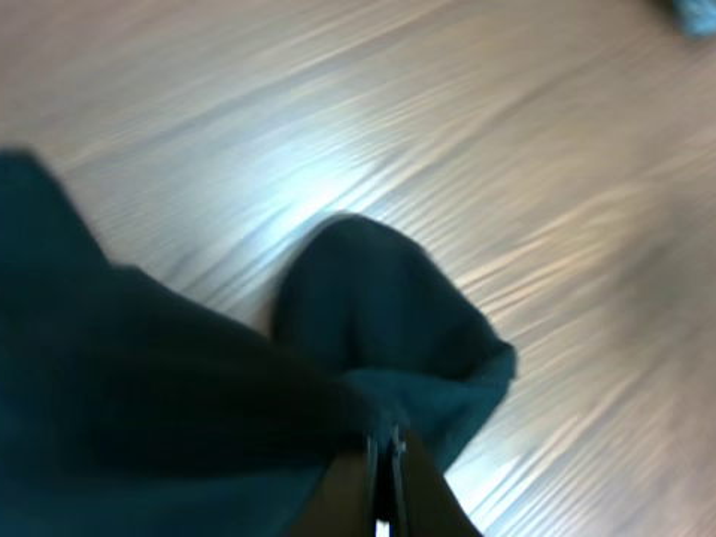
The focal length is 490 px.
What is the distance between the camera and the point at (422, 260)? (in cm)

About 40.6 cm

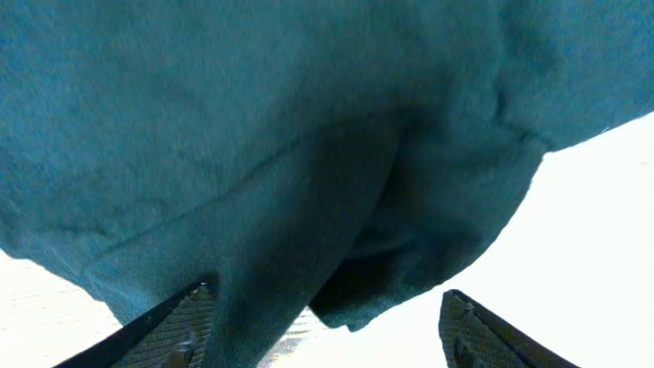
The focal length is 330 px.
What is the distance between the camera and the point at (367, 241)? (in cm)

About 11.6 cm

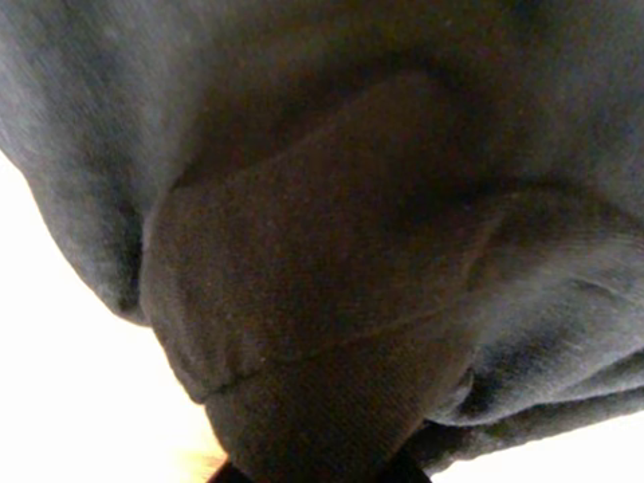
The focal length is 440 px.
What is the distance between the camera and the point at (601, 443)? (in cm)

About 15.9 cm

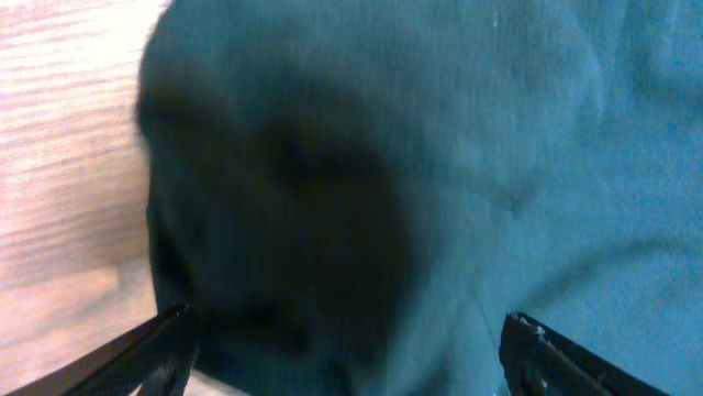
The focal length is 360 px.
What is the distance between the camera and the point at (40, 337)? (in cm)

About 12.1 cm

